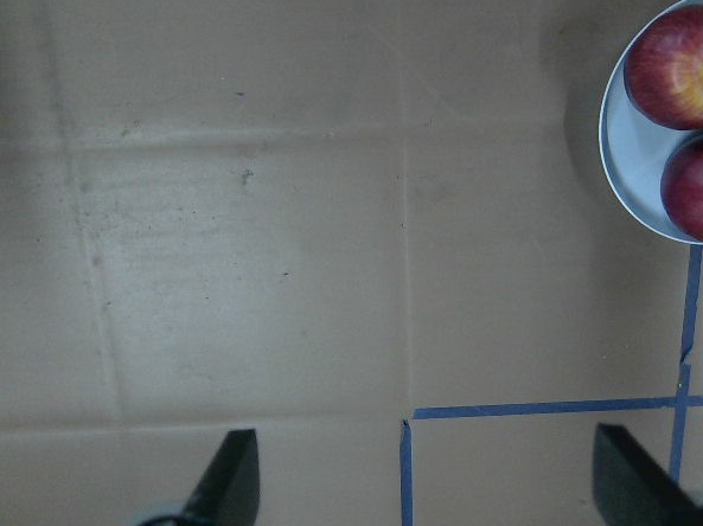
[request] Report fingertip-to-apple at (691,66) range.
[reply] Looks like 297 millimeters.
